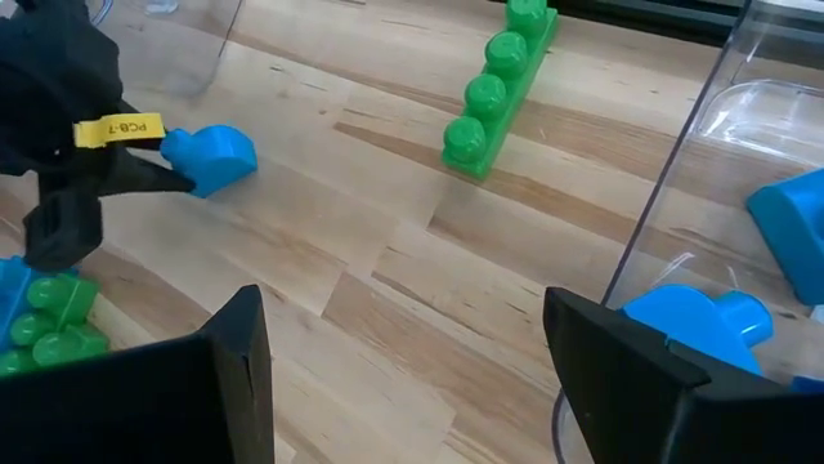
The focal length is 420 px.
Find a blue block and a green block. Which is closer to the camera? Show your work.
Blue block: pixel (213, 156), depth: about 32.6 cm
Green block: pixel (496, 92), depth: about 26.5 cm
Comparison: 26.5 < 32.6
Closer to the camera: green block
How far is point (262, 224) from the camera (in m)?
0.343
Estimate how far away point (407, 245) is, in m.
0.300
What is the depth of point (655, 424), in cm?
6.4
